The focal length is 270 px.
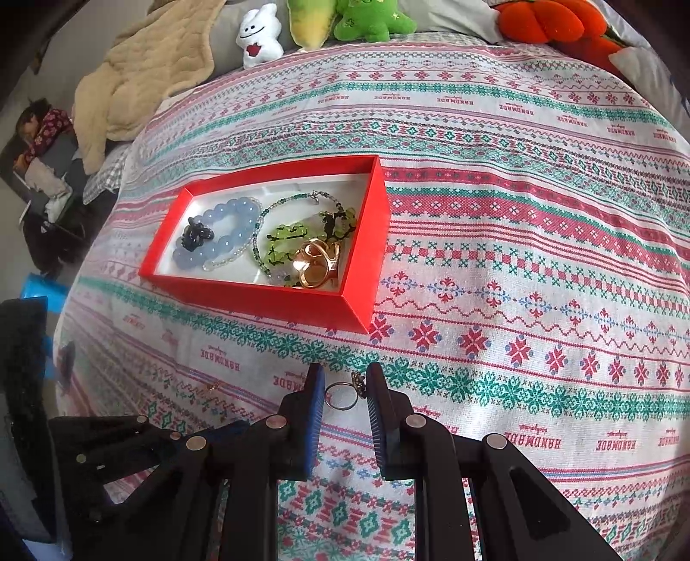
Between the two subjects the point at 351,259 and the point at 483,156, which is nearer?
the point at 351,259

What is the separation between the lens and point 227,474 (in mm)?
62

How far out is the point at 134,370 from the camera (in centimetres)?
19.1

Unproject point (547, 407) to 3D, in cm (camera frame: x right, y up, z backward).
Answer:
(11.4, -5.8, -11.1)

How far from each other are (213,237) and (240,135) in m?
0.18

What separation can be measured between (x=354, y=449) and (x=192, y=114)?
58.4cm

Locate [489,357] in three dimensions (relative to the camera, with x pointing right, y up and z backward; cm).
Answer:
(7.6, -2.8, -12.6)

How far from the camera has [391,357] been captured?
0.481 ft

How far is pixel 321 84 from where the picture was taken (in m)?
0.26

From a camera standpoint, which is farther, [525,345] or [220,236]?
[220,236]

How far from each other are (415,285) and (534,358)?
3.35 inches

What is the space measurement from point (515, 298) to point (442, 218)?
0.07 meters

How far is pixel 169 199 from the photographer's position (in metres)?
0.27

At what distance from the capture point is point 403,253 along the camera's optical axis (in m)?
0.17

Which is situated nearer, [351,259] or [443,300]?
[351,259]

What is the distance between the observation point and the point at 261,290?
0.403 feet

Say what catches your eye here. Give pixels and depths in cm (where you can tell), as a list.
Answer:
- beige blanket (142, 73)
- orange plush (552, 22)
- blue bead bracelet (224, 233)
- thin ring (341, 394)
- red box (267, 298): 13.3 cm

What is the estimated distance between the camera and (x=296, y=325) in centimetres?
16.8
